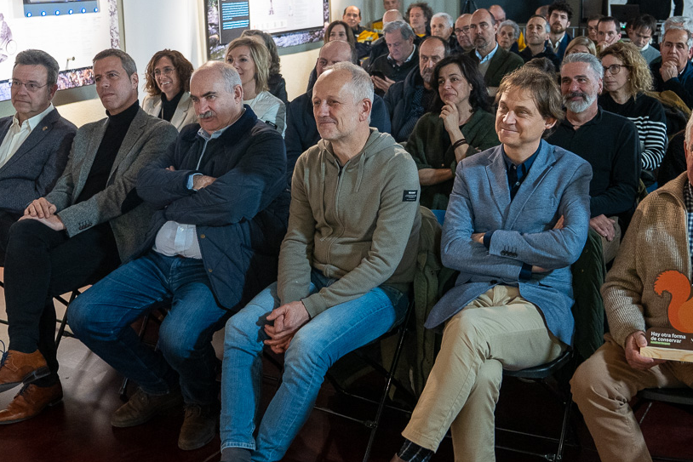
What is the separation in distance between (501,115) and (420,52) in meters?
2.01

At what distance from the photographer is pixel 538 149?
107 inches

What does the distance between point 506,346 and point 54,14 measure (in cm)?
445

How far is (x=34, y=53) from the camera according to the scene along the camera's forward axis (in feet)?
12.1

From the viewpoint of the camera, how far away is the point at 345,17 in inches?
371

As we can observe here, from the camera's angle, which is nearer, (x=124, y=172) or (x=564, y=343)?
(x=564, y=343)

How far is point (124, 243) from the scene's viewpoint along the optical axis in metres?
3.33

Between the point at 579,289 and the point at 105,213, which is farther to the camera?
the point at 105,213

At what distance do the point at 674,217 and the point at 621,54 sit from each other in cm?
166

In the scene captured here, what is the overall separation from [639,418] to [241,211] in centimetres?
159

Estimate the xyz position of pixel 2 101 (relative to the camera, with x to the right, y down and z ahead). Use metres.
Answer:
(-2.10, -0.79, 5.39)

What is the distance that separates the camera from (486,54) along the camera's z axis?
615 cm

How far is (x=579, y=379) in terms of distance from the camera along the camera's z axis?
2400mm

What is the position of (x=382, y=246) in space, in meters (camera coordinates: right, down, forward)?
(0.11, 0.05, 2.71)

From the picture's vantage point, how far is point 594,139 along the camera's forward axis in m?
3.35

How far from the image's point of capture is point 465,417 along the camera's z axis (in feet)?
7.73

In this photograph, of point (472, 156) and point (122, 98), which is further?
point (122, 98)

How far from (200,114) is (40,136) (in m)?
0.85

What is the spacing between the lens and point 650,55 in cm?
640

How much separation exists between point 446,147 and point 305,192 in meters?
0.98

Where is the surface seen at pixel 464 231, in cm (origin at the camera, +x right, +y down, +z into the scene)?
(36, 0, 272)
